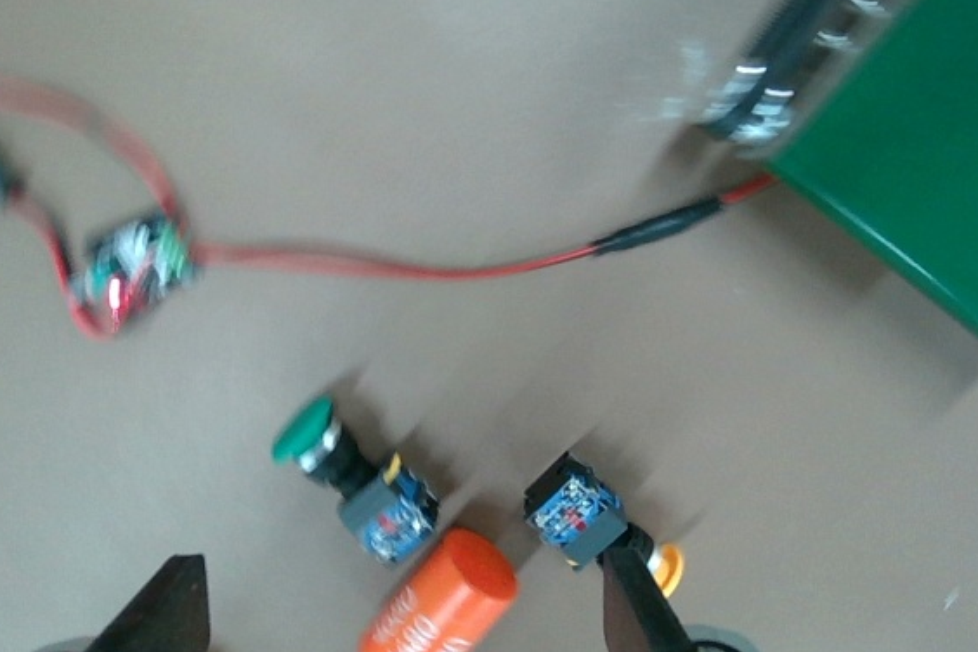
If you sort the yellow button @ (595, 517) and the orange cylinder @ (439, 616) by negative x ascending, which is at index 0, the orange cylinder @ (439, 616) or the yellow button @ (595, 517)?
Answer:
The yellow button.
If you stood in front of the camera facing into its lens, which hand would be on the side of the green button @ (335, 455): left or right?
Answer:
Right.
If a scanner swept across the photo starting from its right edge, which would it reach first, the yellow button @ (595, 517) or the green button @ (335, 455)?
Answer:
The yellow button.
